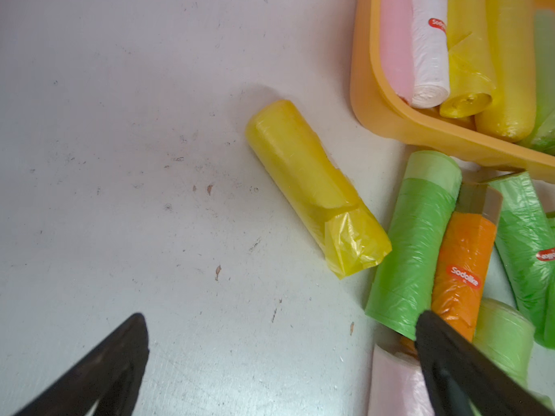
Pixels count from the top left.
Operator: Would you mind estimating how wide the yellow roll at column 317, row 189 is in cm? Round it.
Robot: 5
Operator: real length of the yellow roll at column 317, row 189 in cm? Round it.
Robot: 14
Operator: Quick one: depth of the orange roll at column 465, row 270 in cm? Round it.
Robot: 22
Operator: How far does the camera sit from the yellow roll at column 317, row 189 in cm? Round it.
Robot: 20
Operator: Distance from the orange roll at column 465, row 270 to the yellow roll at column 317, row 189 in cm? Round it.
Robot: 14
